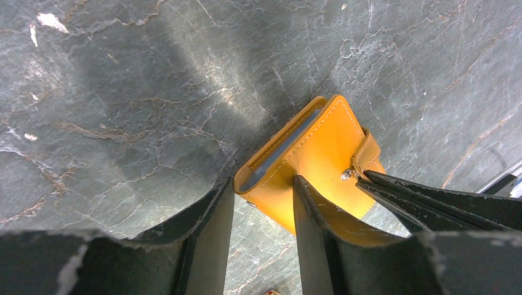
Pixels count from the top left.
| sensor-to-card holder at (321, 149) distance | 147 mm. |
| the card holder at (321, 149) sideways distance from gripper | 33 mm right. |
